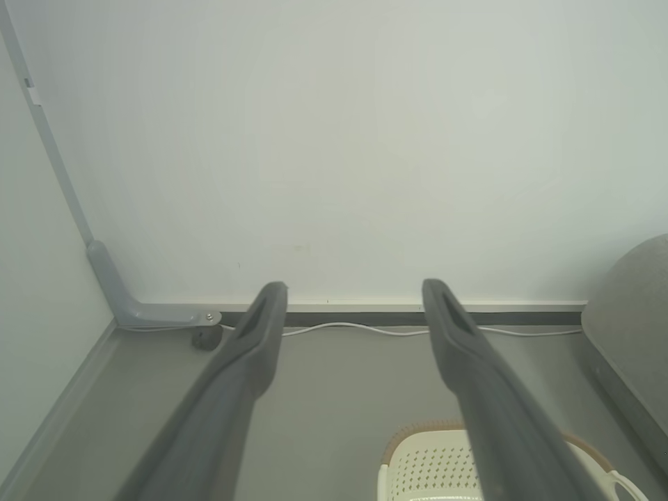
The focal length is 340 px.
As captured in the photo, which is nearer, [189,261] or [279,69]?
[279,69]

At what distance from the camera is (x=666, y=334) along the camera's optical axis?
0.447 m

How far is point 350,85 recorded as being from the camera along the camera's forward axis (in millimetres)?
490

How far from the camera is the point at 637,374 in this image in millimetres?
493

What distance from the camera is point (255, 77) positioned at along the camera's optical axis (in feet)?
1.591

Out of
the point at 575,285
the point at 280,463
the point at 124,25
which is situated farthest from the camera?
the point at 575,285

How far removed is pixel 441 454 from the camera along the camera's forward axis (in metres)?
0.440

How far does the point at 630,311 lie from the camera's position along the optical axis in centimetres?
50.9

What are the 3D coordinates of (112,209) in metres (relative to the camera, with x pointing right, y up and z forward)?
(-0.382, 0.070, 0.607)

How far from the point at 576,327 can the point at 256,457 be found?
0.742 meters

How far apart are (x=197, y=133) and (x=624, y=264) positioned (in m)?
0.737

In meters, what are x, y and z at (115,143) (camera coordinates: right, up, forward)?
(-0.338, 0.165, 0.539)

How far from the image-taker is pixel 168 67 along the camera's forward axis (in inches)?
18.77

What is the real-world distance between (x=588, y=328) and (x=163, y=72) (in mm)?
832

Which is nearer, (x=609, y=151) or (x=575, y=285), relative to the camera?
(x=609, y=151)

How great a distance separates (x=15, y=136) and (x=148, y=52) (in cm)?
20.4

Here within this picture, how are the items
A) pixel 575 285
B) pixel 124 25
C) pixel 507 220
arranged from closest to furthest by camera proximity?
pixel 124 25
pixel 507 220
pixel 575 285

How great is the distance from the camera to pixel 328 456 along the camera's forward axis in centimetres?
54.3

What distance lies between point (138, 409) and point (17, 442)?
166mm

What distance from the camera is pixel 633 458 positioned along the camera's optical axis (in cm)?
51.0

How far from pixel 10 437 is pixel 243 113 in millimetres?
547

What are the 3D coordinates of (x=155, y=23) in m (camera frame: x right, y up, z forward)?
(-0.235, 0.300, 0.446)
